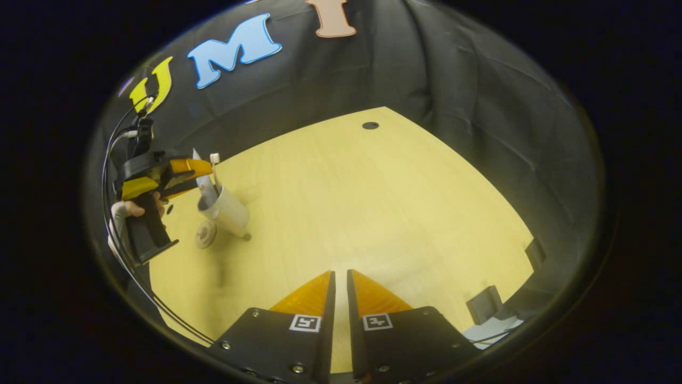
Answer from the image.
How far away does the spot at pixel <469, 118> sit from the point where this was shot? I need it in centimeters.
approx. 42.4 cm
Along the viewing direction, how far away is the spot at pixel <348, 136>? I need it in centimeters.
approx. 48.3 cm
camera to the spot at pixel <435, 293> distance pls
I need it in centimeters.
approx. 18.6 cm
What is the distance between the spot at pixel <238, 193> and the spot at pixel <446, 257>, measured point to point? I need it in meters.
approx. 0.506 m
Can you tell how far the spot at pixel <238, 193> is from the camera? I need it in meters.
approx. 0.411 m
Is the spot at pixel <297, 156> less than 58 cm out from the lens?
yep
